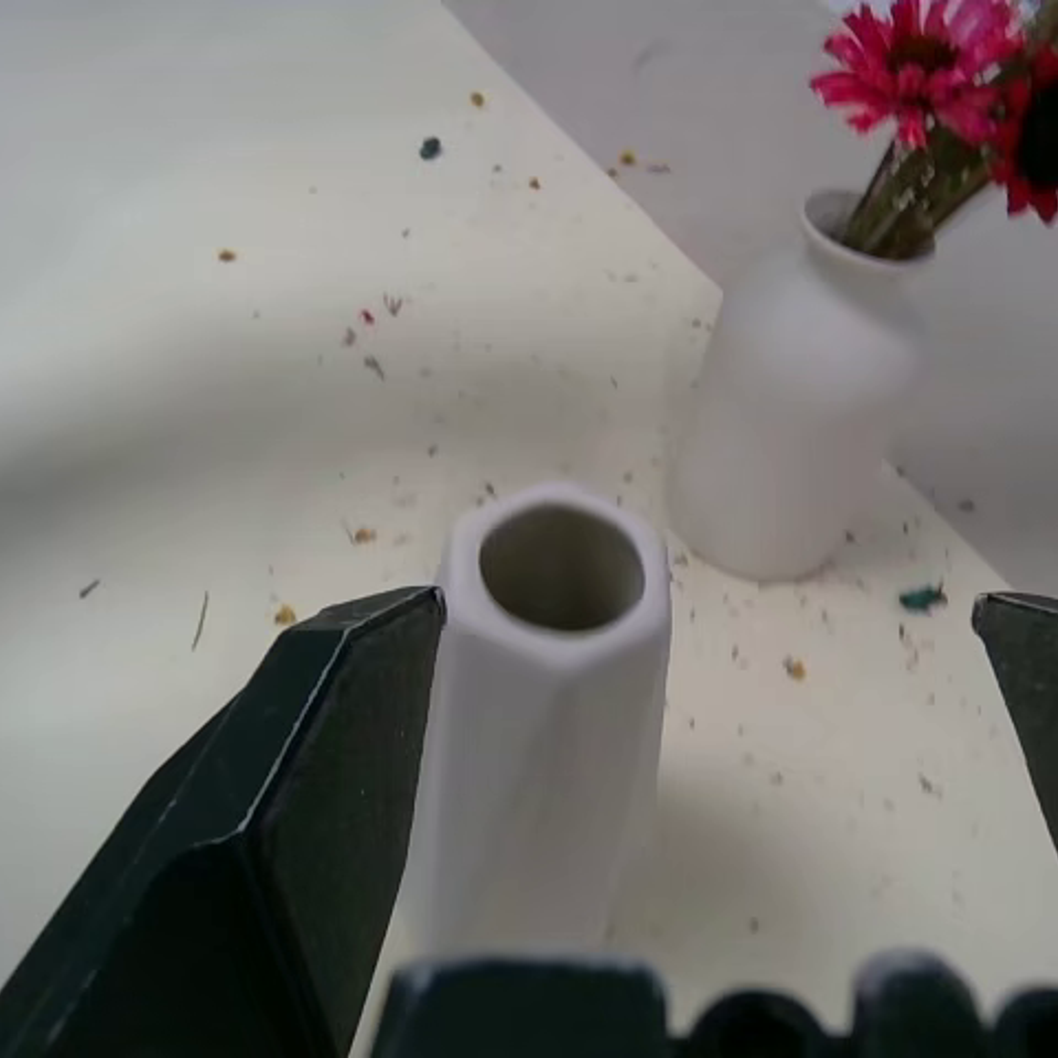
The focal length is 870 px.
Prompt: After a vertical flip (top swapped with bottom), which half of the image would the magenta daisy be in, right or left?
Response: Right.

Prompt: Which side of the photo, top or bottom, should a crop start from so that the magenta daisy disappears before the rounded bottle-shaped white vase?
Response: Top.

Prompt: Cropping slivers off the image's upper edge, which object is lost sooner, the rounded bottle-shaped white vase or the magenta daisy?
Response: The magenta daisy.

